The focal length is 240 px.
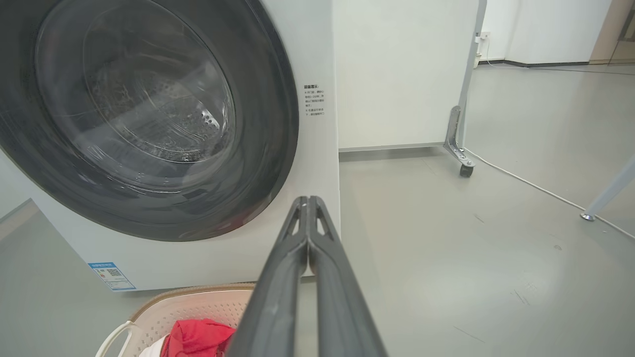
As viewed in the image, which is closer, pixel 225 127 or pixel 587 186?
pixel 225 127

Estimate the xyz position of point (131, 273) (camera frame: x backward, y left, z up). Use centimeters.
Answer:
(-59.3, 46.5, -19.2)

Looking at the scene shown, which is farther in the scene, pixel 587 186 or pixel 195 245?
pixel 587 186

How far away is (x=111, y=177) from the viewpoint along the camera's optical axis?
0.438m

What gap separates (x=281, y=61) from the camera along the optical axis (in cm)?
32.4

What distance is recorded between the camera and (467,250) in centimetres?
70.3

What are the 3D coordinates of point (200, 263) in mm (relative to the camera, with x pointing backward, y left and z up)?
(-586, 284, -160)

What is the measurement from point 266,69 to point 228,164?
175 mm

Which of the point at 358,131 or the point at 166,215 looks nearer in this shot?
the point at 166,215

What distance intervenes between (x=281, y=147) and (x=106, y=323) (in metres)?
0.664

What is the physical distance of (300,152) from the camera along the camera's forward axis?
44.3 centimetres

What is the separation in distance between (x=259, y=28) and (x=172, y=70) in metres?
0.172

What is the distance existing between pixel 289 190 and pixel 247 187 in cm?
8.4

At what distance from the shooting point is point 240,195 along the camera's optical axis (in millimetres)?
446

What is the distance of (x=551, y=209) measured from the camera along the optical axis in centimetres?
80.7

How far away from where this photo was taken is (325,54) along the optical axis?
0.360m

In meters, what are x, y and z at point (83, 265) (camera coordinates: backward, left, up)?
(-0.778, 0.780, -0.228)

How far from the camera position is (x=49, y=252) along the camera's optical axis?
84.6 centimetres

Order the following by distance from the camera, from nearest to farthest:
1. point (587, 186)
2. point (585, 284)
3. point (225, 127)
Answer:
point (225, 127)
point (585, 284)
point (587, 186)

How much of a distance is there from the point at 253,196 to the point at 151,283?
42.3 cm

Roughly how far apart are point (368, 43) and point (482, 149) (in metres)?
0.792

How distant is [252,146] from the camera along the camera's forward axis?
15.72 inches

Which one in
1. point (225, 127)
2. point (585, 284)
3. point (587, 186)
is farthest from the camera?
point (587, 186)
